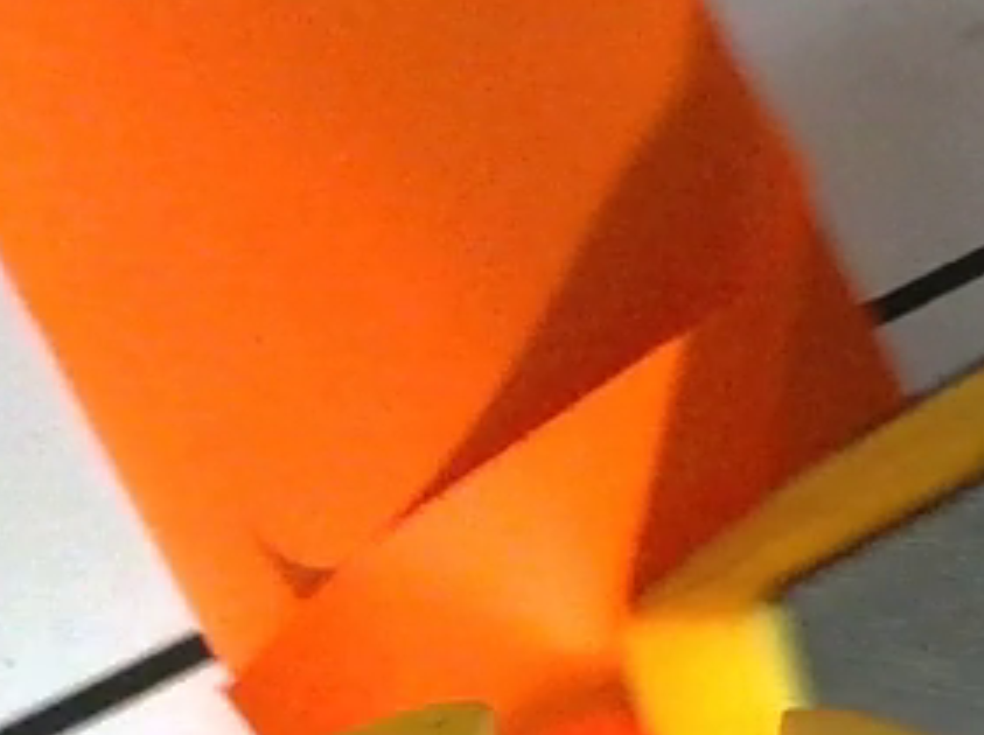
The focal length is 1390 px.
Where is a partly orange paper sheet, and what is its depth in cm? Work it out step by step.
Position in the image: (376, 173)
Opposite edges: (137, 500), (788, 158)
Size in the image = √((788 − 137)² + (500 − 158)²) = 735 px
True size ≈ 9.6 cm
Depth = focal length × true size / size in the image = 1390 × 9.6 / 735 = 18.2 cm
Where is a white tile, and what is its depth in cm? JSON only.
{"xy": [40, 586], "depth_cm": 14.8}
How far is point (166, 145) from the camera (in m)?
0.159
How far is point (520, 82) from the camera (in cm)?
17.9
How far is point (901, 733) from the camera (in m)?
0.085
